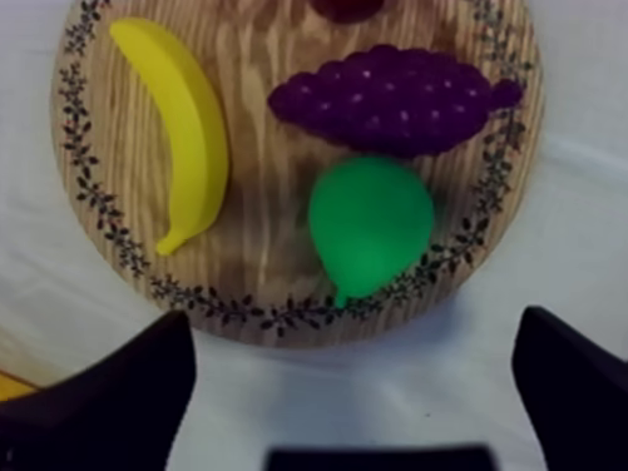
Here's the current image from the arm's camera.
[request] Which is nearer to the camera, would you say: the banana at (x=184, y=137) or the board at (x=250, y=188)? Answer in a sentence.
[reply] When the banana at (x=184, y=137) and the board at (x=250, y=188) are compared by distance to the camera, the closer is the banana.
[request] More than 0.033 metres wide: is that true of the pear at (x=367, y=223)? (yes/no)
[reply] yes
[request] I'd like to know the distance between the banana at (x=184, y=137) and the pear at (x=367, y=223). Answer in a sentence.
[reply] The distance from the banana at (x=184, y=137) to the pear at (x=367, y=223) is 11.8 centimetres.
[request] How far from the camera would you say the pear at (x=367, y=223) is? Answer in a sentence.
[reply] In this image, the depth of the pear at (x=367, y=223) is roughly 25.6 centimetres.
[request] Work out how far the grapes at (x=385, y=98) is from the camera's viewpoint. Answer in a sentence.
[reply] In camera coordinates, the grapes at (x=385, y=98) has a depth of 23.7 centimetres.
